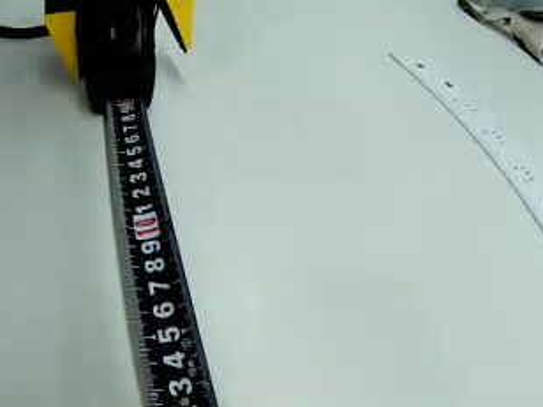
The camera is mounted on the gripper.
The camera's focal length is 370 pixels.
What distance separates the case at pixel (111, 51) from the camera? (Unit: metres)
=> 0.19 metres
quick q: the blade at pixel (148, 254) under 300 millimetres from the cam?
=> yep
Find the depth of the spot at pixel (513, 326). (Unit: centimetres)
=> 17 centimetres
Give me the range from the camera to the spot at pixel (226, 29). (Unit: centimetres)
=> 32 centimetres
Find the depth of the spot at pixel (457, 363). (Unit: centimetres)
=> 15 centimetres
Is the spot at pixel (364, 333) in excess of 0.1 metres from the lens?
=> yep
